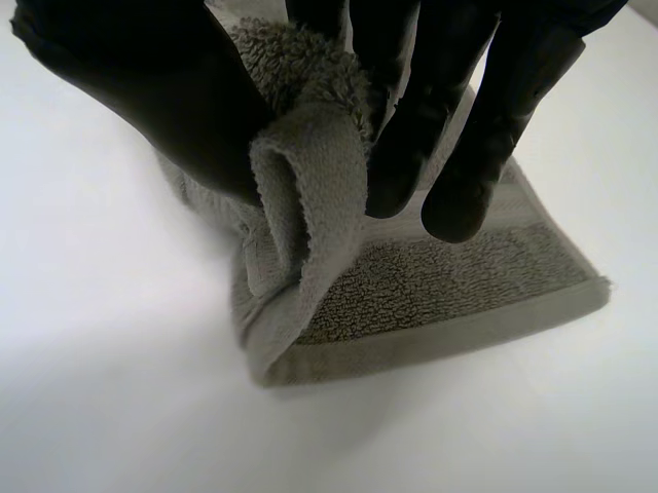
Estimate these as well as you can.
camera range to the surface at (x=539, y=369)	23 cm
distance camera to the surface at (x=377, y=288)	23 cm
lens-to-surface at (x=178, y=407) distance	19 cm
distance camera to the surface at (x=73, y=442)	17 cm
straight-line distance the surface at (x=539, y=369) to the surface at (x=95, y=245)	25 cm
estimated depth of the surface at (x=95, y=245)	21 cm
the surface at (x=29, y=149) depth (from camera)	23 cm
